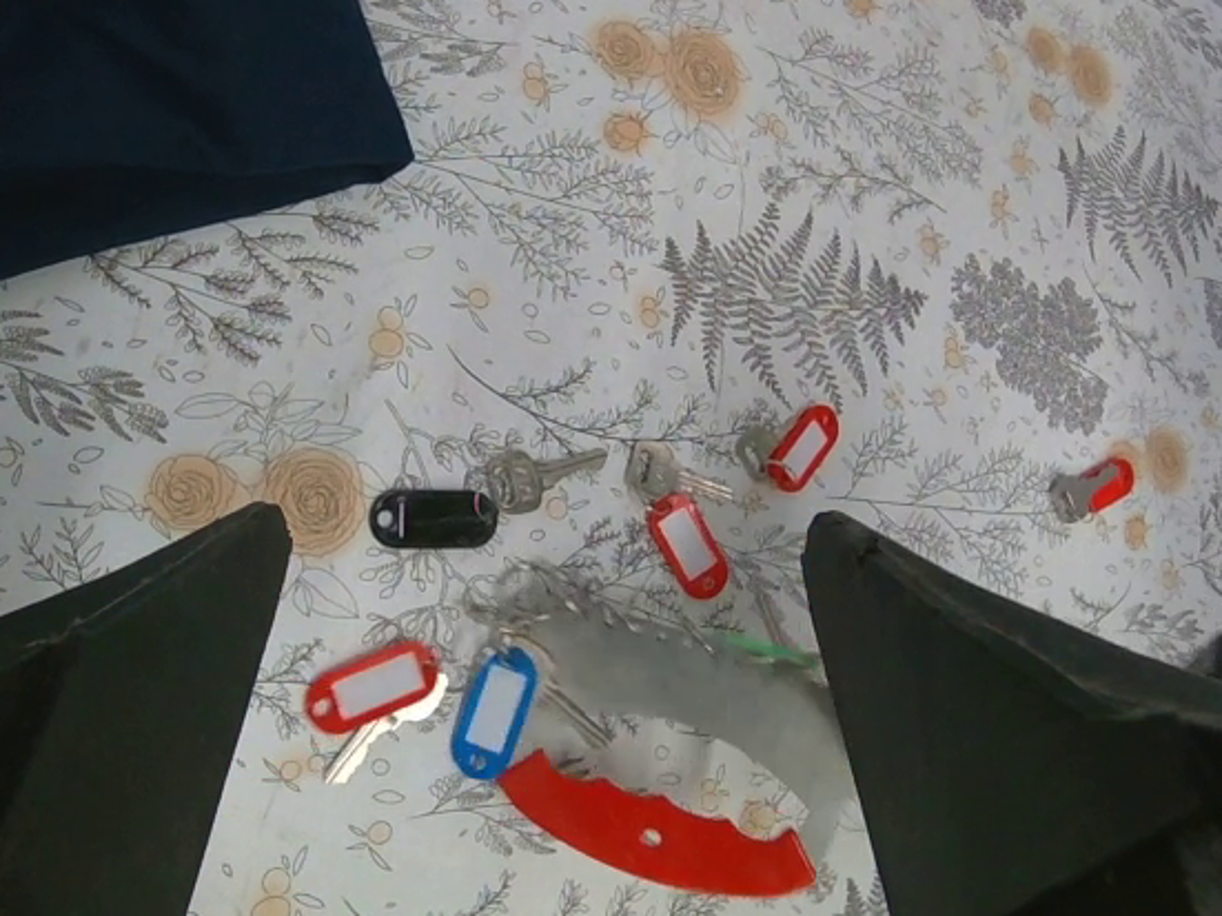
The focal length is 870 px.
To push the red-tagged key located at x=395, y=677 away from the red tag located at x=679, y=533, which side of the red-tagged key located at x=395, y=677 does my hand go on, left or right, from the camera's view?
right
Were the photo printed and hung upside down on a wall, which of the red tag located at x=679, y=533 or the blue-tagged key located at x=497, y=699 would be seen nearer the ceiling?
the blue-tagged key
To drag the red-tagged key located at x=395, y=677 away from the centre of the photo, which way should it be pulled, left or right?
left
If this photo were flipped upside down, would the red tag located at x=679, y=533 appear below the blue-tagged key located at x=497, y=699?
yes
